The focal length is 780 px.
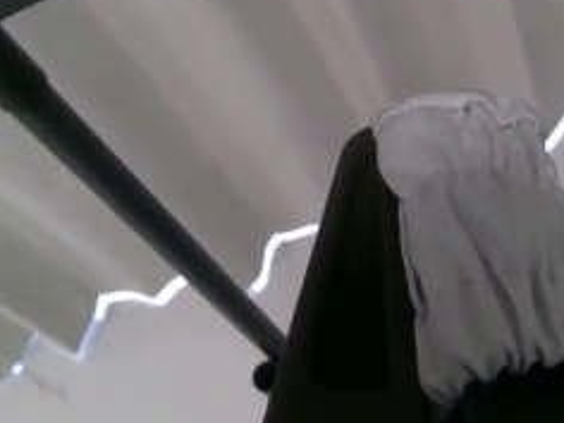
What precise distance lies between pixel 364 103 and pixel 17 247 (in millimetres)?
662

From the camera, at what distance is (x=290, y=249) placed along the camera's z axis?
155.3cm

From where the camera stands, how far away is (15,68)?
33.1 cm

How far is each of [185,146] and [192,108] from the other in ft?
0.278

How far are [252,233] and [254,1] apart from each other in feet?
1.803

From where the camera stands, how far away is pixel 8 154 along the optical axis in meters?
1.219

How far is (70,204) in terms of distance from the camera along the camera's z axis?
1350 millimetres

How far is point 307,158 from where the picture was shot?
137.7cm

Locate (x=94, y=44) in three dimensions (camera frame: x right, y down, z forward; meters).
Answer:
(-0.259, -0.235, 1.092)

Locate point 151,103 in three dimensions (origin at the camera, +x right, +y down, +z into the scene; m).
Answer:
(-0.199, -0.168, 1.213)

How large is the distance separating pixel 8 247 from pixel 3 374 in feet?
1.230

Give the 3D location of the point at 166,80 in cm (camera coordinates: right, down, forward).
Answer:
(-17.3, -20.1, 118.1)

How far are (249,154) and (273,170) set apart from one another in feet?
0.217

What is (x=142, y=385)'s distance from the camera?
1.537 m

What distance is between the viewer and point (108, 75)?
1142 mm

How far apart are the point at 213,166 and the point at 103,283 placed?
0.384 m

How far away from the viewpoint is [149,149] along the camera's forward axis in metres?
1.266

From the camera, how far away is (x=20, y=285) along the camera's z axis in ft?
4.902
